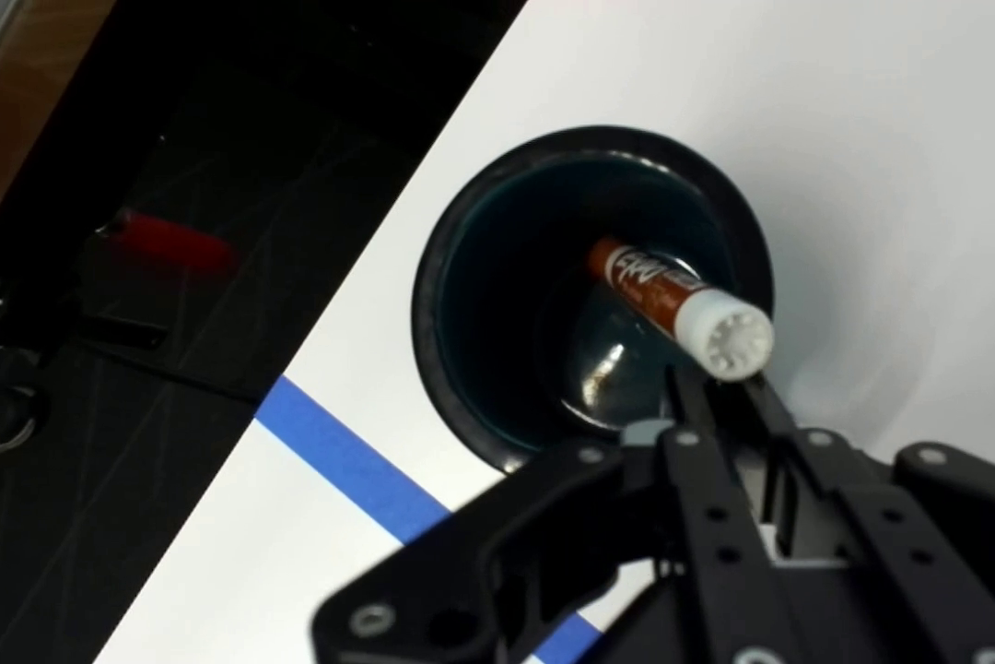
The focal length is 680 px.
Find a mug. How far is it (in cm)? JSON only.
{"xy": [495, 304], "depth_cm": 23.1}
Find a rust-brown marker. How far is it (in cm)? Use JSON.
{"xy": [668, 300], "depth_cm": 17.1}
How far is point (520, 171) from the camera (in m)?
0.196
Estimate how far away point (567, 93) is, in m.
0.300
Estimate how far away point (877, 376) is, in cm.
25.4
